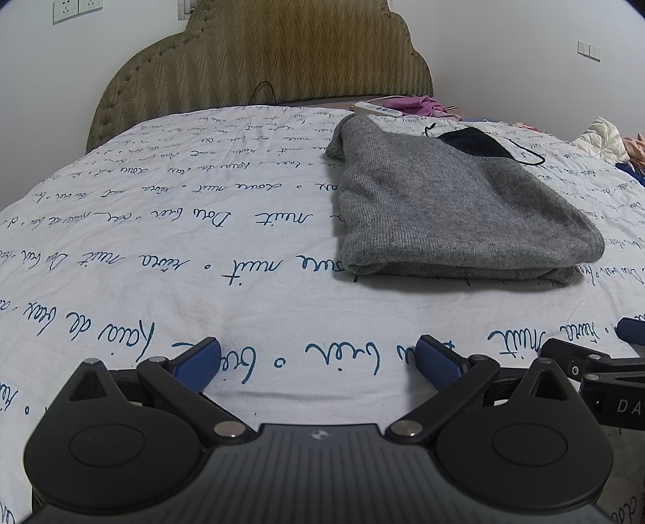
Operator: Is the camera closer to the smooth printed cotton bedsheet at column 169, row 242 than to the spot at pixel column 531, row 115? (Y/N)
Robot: Y
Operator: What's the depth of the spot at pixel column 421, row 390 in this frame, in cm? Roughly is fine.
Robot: 13 cm
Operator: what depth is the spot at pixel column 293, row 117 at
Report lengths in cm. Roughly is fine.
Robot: 59 cm
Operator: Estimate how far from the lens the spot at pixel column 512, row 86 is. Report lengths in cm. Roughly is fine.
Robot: 143 cm
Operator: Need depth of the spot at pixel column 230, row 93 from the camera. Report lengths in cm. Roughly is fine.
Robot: 93 cm
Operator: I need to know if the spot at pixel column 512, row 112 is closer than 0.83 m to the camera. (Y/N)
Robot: N
